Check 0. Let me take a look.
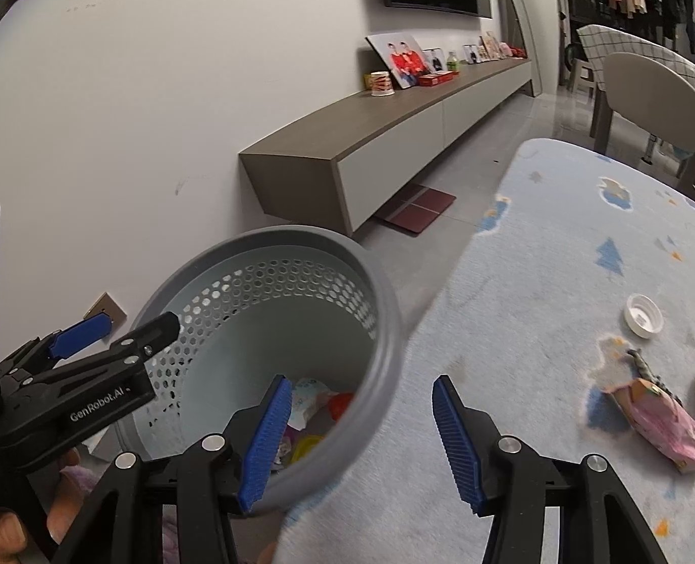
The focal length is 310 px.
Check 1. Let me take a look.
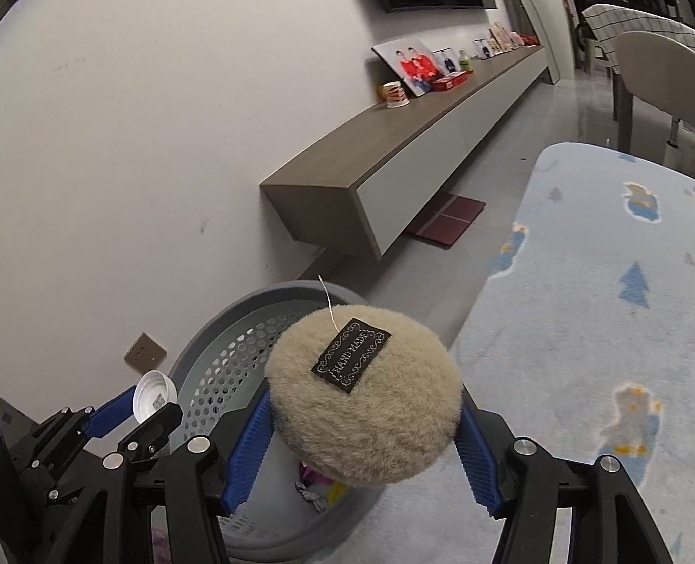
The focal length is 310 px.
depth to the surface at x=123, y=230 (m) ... 0.54
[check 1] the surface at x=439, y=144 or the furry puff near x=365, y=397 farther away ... surface at x=439, y=144
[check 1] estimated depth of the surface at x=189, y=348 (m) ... 0.31
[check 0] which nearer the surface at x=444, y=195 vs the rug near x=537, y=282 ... rug near x=537, y=282
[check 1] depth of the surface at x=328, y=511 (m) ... 0.15
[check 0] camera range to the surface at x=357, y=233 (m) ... 1.00
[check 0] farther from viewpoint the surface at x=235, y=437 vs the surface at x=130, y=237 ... surface at x=130, y=237
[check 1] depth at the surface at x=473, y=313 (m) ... 0.24
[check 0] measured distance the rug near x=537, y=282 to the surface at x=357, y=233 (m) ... 0.80
